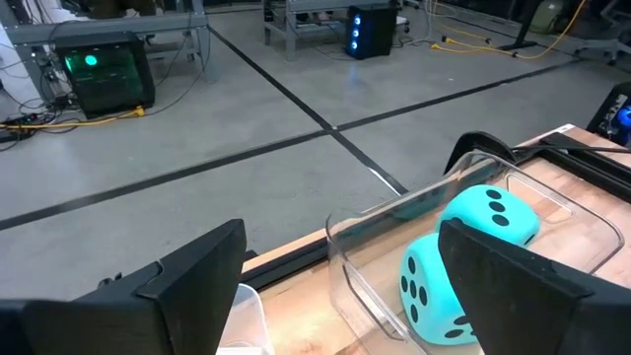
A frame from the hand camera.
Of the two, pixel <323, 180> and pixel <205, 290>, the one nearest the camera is pixel <205, 290>.
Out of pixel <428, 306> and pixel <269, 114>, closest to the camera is pixel <428, 306>.
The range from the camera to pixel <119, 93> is two hundred thirty-seven centimetres.
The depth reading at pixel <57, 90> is two hundred thirty-eight centimetres.
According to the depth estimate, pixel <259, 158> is two hundred two centimetres from the camera.
